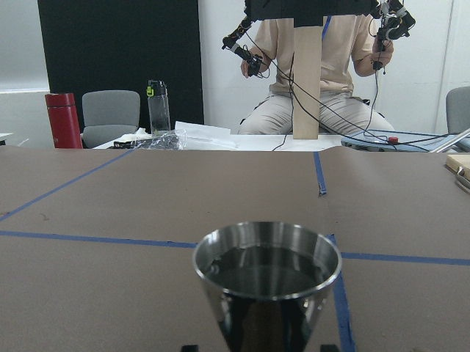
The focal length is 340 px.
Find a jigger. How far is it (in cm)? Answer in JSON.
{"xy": [268, 274], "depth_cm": 13.2}
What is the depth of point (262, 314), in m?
0.113
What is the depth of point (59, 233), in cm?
38.9
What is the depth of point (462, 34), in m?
2.238
